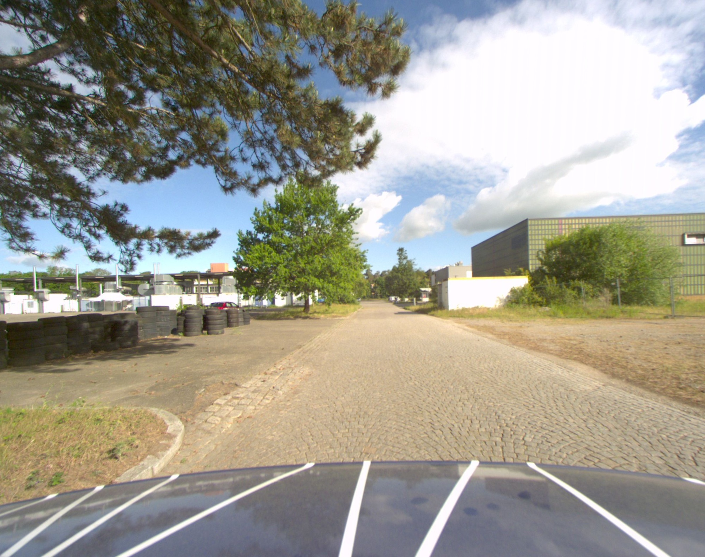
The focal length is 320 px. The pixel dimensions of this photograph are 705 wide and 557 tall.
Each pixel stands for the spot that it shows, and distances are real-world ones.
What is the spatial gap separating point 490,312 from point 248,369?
17387 mm

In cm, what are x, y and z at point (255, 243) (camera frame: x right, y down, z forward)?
(-711, -252, 2454)

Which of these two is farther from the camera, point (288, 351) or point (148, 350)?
point (148, 350)

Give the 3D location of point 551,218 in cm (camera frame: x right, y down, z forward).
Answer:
(2391, -702, 3765)

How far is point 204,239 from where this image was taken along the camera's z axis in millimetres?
8551

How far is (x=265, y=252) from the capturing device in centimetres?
2239

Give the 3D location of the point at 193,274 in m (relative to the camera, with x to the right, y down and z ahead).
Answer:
(-31.97, -0.54, 66.98)

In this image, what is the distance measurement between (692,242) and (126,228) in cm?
5363

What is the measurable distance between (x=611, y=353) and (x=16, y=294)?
106 m

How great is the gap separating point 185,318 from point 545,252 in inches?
1209

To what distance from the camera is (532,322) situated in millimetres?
15031

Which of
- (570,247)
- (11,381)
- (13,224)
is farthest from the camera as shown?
(570,247)

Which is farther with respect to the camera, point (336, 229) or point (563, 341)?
point (336, 229)

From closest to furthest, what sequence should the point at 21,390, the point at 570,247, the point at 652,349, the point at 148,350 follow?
the point at 21,390 < the point at 652,349 < the point at 148,350 < the point at 570,247

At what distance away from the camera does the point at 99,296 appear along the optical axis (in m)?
69.9

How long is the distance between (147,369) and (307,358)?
3889 mm

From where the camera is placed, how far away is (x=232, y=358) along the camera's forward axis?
29.9ft

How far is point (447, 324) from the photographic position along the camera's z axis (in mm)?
15899

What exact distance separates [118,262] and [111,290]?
231 ft

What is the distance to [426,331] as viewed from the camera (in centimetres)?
1362

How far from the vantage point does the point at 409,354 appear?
8.49m

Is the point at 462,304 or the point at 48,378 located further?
the point at 462,304

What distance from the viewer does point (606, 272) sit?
2487cm
